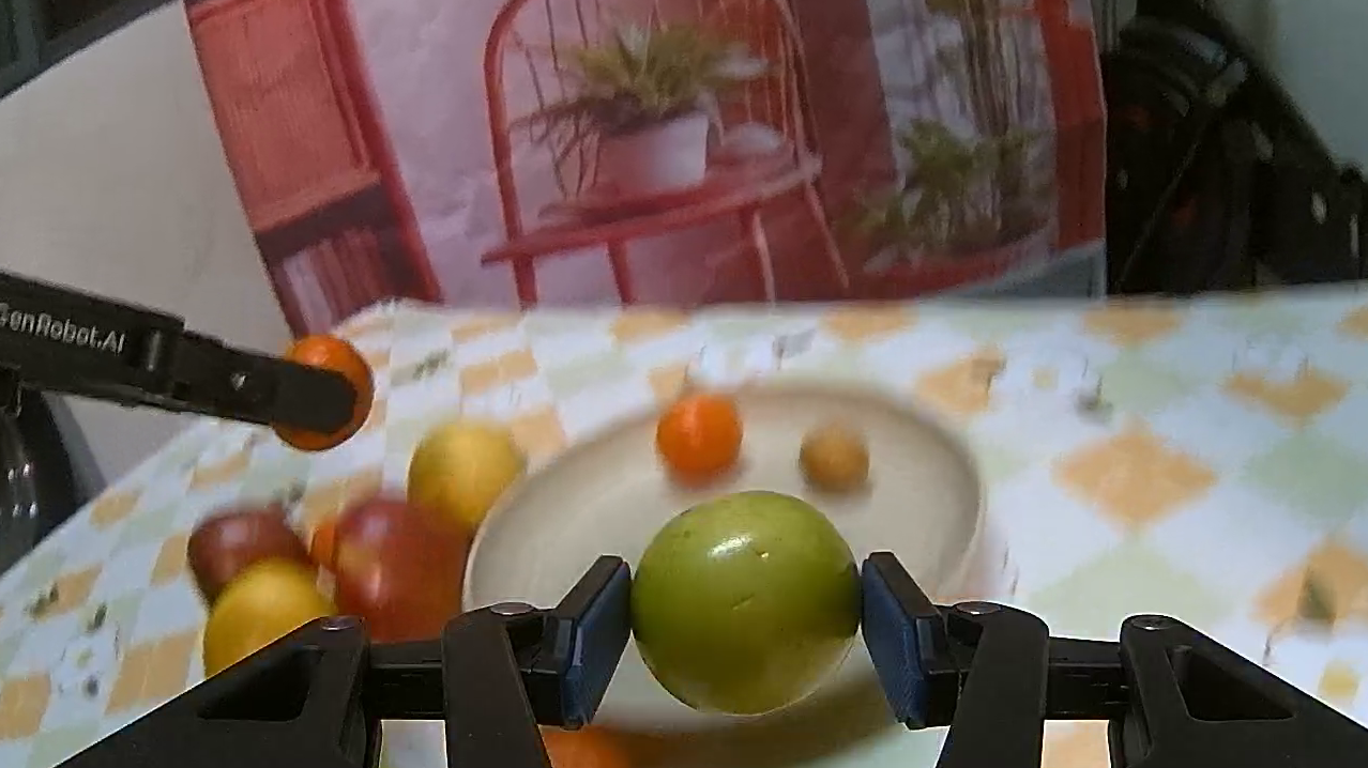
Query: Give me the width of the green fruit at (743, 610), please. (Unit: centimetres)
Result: The green fruit at (743, 610): about 4.0 cm.
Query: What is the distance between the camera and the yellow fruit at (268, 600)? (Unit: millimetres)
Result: 252 mm from the camera.
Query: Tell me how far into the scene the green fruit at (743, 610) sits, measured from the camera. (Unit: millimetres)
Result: The camera is 126 mm from the green fruit at (743, 610).
